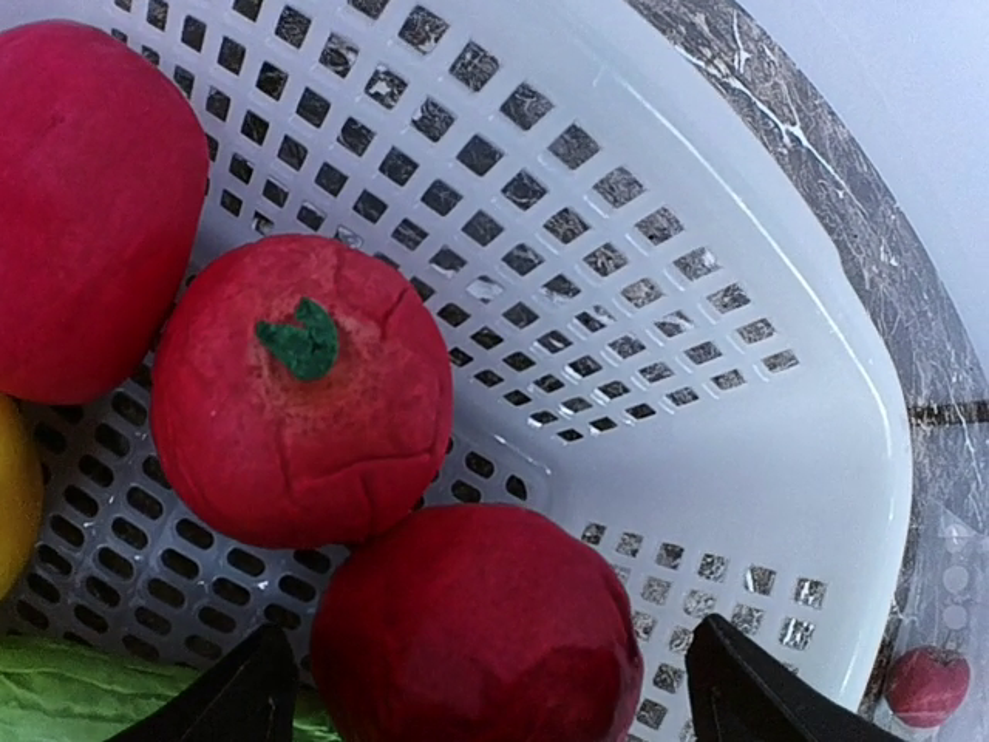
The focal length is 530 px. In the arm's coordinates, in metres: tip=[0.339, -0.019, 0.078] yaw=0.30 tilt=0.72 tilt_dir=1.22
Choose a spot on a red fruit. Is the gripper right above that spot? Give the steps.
Red fruit: at (465, 605)
Where the gripper would land: (493, 654)
Error right in the image ≈ -0.009 m
Error up in the image ≈ 0.013 m
Image right, in the arm's axes = (cos(yaw), sin(yaw)) = (cos(0.30), sin(0.30)) = (0.955, 0.296)
Image up, in the arm's axes = (-sin(yaw), cos(yaw)) = (-0.296, 0.955)
Move = error right · image right + error up · image up = -0.009 · (0.955, 0.296) + 0.013 · (-0.296, 0.955) = (-0.012, 0.010) m
Target = tip + move = (0.339, -0.019) + (-0.012, 0.010) = (0.327, -0.009) m
Length of the move = √((-0.012)² + 0.010²) = 0.016 m
Lined up (within 0.02 m)? 0.016 < 0.02, so yes
